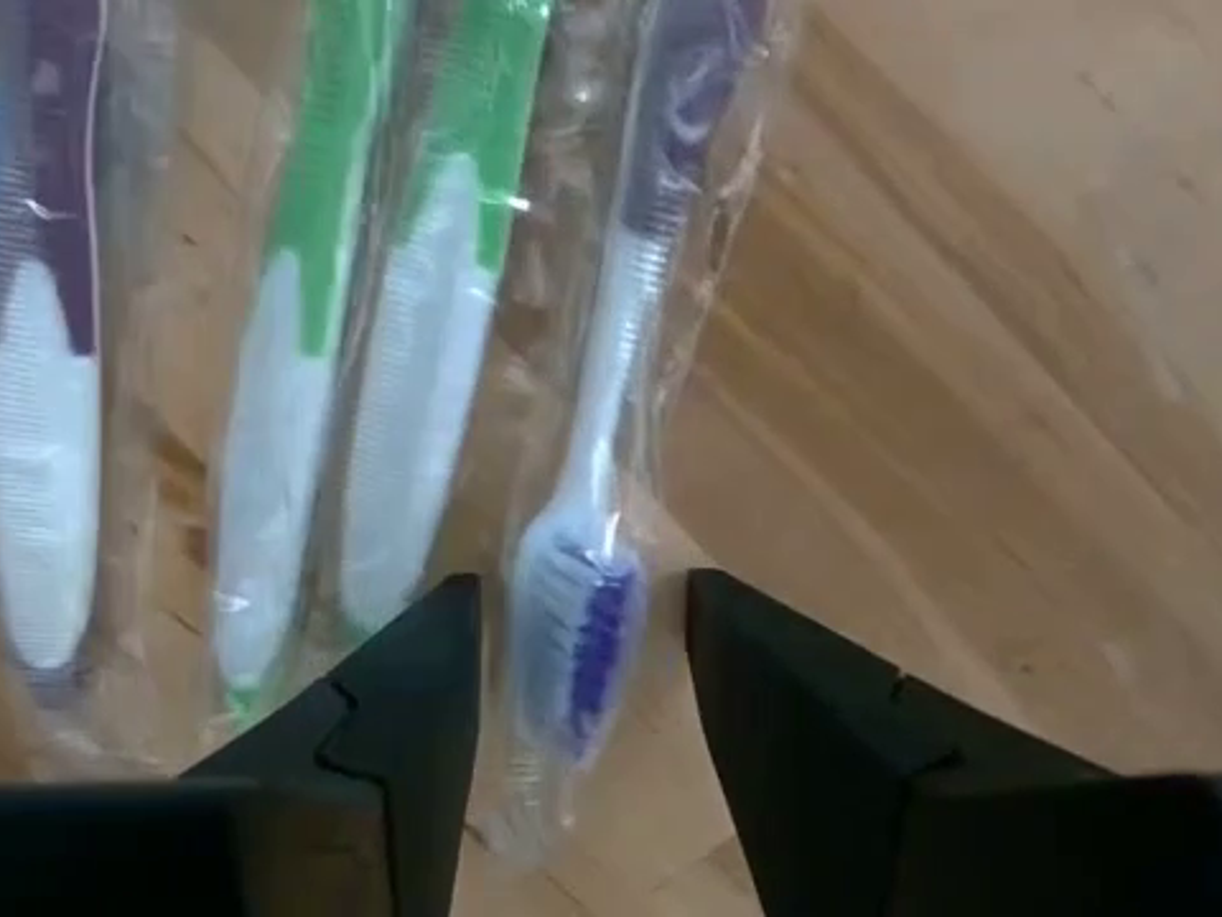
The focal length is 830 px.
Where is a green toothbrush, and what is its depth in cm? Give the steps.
Pixel: (434, 317)
Edges: (379, 302), (489, 325)
Size in the image = sqrt((489 - 379)^2 + (325 - 302)^2) = 112 px
Physical size: about 1.3 cm
Depth = focal length * physical size / size in the image = 830 * 1.3 / 112 = 9.6 cm
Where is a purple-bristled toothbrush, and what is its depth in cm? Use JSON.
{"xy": [42, 294], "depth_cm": 9.9}
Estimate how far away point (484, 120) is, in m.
0.09
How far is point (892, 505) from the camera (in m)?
0.10
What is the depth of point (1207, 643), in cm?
9.4
